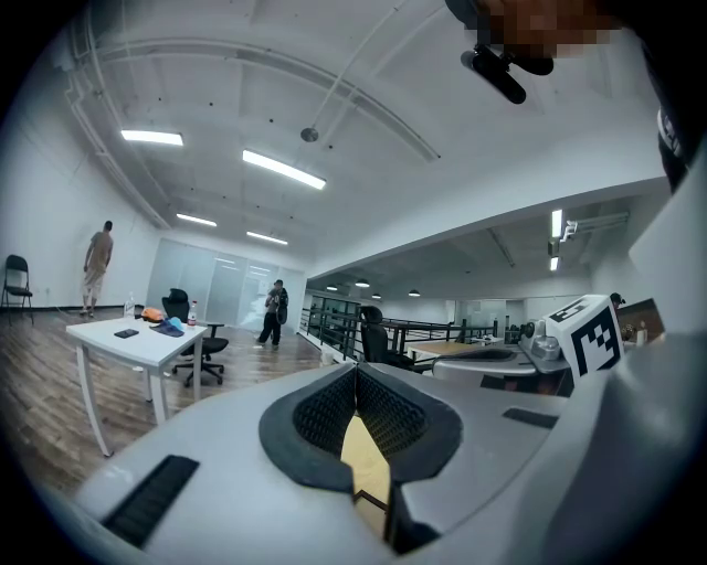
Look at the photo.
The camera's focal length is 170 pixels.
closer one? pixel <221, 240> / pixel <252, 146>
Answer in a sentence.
Measured from the camera, the closer of pixel <221, 240> and pixel <252, 146> is pixel <252, 146>.
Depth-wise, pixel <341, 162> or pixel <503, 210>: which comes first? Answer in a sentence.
Pixel <341, 162> and pixel <503, 210> differ in depth, and the closer of them is pixel <503, 210>.
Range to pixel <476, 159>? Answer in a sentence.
The distance from the camera to pixel <476, 159> is 1.49 m.
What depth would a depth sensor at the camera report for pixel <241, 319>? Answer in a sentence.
Measured from the camera, pixel <241, 319> is 4.74 m away.
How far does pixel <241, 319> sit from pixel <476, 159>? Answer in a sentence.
The distance of pixel <476, 159> from pixel <241, 319> is about 6.68 m.
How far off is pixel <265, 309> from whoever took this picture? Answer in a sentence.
Pixel <265, 309> has a depth from the camera of 5.21 m.
